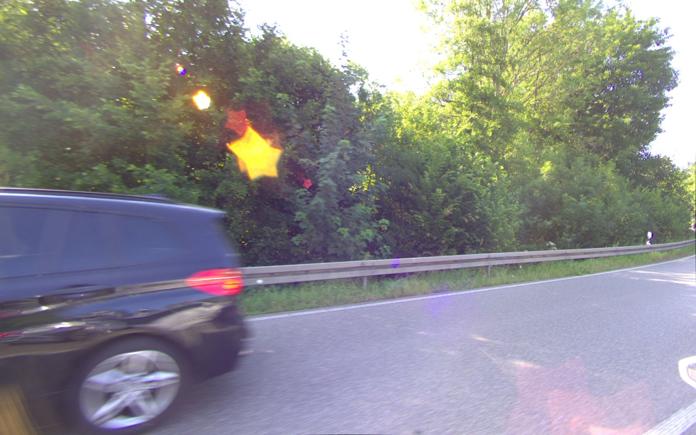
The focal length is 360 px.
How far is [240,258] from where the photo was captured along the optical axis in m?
2.94

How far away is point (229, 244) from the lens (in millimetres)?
2880

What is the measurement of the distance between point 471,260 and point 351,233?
3117 mm

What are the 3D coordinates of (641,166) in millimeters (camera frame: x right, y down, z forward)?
(25643, -4529, 31495)

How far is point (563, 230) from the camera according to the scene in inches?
587

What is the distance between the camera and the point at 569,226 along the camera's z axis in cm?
1529

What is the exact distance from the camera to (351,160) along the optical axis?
27.2 feet

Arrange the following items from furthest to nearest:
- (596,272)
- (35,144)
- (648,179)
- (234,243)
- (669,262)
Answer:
(648,179) → (669,262) → (596,272) → (35,144) → (234,243)

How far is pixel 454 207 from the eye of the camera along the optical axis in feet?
36.1

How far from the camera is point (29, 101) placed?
6.98 m

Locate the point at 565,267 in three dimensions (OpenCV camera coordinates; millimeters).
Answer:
(6519, 1389, 10841)

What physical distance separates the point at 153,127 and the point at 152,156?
44.9 inches

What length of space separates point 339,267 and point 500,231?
632 centimetres

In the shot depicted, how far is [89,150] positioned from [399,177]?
25.8 ft

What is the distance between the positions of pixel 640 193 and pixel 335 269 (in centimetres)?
2814

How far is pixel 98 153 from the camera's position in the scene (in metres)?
9.42

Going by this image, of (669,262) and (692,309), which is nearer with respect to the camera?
(692,309)

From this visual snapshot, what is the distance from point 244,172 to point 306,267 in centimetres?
501

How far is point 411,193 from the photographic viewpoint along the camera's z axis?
1155 centimetres

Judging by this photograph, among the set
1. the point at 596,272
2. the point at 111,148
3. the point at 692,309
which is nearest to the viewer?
the point at 692,309

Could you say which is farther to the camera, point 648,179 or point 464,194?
point 648,179

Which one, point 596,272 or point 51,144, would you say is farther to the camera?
point 596,272

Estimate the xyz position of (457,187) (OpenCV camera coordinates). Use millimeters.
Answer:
(3211, -934, 10763)
